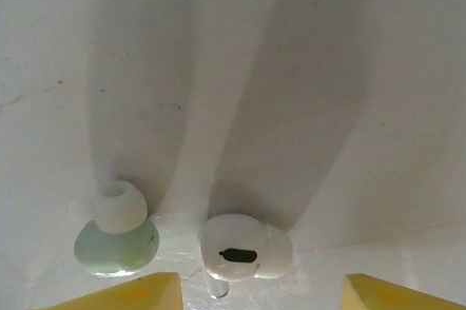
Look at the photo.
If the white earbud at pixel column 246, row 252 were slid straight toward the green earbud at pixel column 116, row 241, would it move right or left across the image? left
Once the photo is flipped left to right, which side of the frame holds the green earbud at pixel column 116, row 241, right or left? right
